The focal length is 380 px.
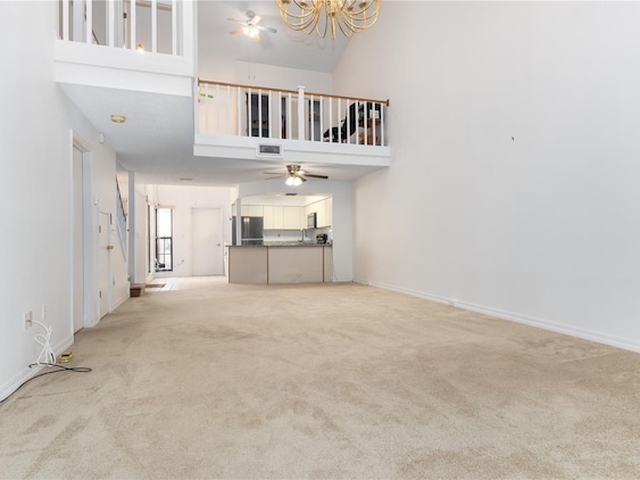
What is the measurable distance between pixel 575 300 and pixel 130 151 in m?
5.84

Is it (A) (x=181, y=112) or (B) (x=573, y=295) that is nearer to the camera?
(B) (x=573, y=295)

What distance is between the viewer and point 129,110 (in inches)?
154

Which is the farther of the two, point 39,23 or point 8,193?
point 39,23

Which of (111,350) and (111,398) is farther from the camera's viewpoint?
(111,350)

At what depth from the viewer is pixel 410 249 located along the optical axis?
5985 mm

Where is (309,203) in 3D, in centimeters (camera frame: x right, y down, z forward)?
(-27, -101, 1052)

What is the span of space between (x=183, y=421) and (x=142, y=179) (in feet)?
22.8

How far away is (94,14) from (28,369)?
5395 mm

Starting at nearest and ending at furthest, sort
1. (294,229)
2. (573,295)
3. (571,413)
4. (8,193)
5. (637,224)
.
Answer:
(571,413), (8,193), (637,224), (573,295), (294,229)

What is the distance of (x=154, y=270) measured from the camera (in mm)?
10694

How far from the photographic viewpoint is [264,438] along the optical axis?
1717 millimetres

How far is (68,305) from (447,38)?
530cm

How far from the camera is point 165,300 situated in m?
6.10

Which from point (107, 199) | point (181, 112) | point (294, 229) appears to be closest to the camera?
point (181, 112)

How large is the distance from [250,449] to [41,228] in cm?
233

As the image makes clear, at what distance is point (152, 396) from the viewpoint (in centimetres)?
223

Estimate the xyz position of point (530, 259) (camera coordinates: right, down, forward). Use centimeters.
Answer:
(212, 20, 379)

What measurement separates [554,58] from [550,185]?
46.4 inches

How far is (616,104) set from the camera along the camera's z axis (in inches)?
117

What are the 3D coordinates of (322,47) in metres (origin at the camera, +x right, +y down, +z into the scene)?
(0.06, -4.57, 9.11)

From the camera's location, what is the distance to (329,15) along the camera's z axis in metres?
4.12

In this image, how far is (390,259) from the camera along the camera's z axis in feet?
22.0
